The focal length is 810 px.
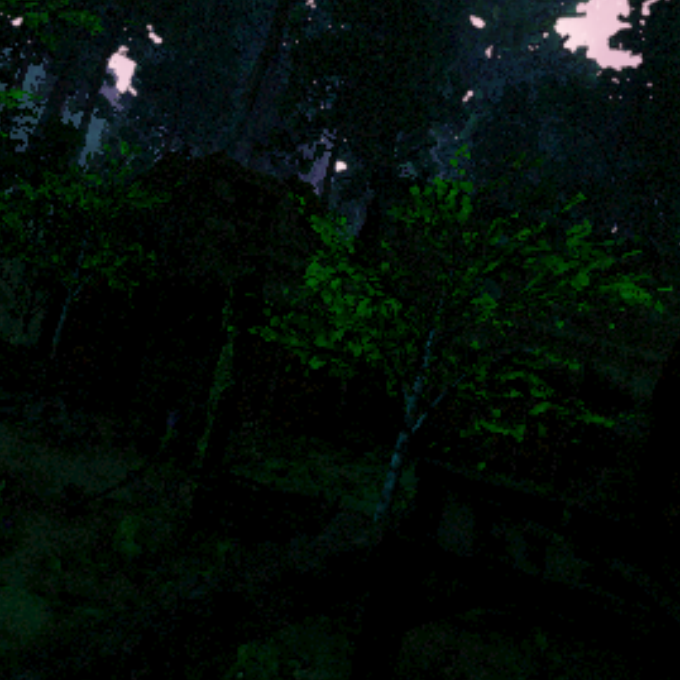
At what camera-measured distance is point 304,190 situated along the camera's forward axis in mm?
21405

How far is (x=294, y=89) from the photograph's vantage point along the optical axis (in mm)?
59277

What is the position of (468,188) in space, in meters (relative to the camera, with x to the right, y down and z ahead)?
(1.48, -1.81, 9.44)

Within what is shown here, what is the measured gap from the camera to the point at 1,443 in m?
12.8

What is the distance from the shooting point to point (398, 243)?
24.0m

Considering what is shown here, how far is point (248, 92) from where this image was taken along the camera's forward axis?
56.7m

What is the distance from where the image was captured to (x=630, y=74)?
65131mm

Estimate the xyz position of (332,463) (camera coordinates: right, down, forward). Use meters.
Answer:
(-0.23, 2.62, 18.20)

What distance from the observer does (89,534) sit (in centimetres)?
1029

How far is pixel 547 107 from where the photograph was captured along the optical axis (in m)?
63.6

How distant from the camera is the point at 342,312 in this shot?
8.03m
